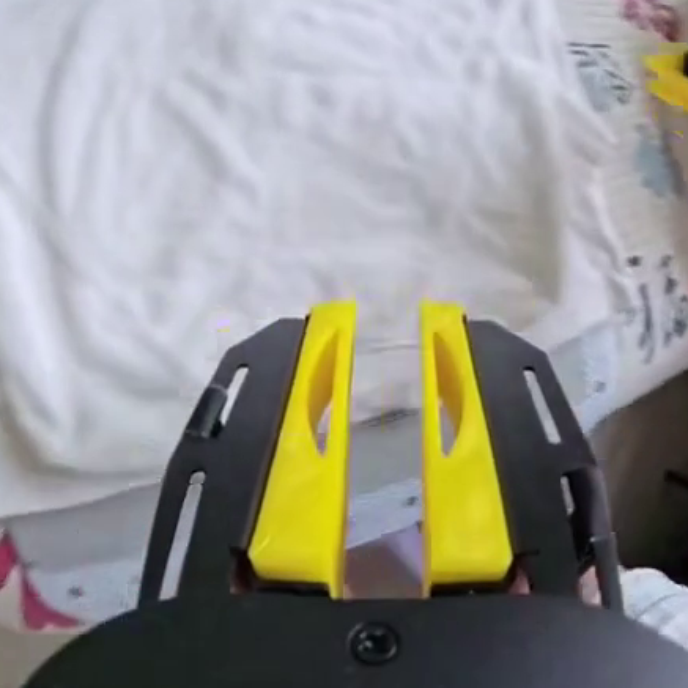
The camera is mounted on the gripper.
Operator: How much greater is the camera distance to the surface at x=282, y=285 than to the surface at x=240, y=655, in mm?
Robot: Just about 232 mm.
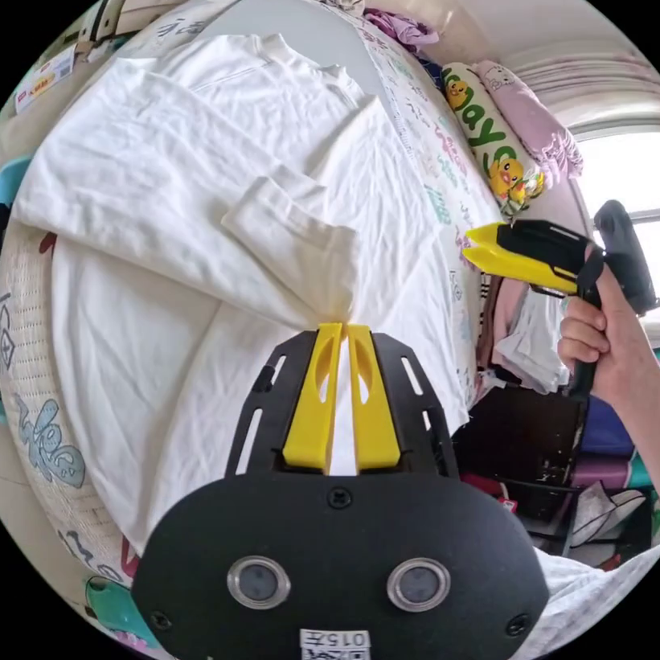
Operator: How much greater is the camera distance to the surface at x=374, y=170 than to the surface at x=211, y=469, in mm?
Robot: Just about 145 mm.
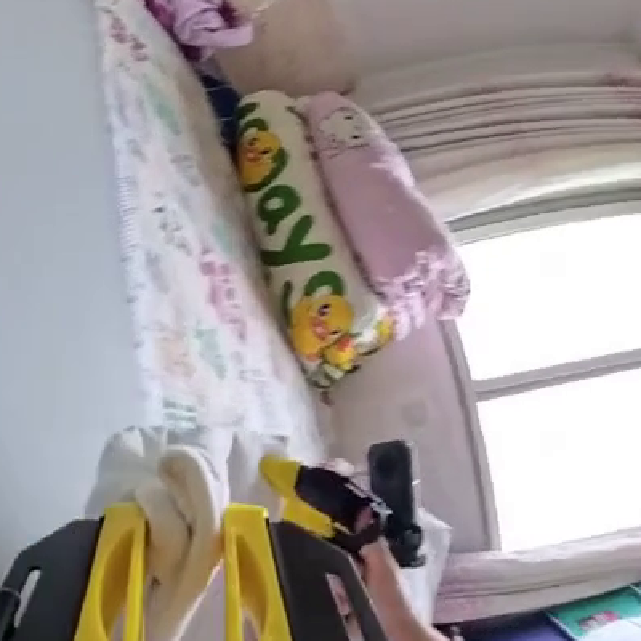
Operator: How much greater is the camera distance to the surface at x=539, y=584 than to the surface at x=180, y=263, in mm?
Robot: Just about 672 mm.
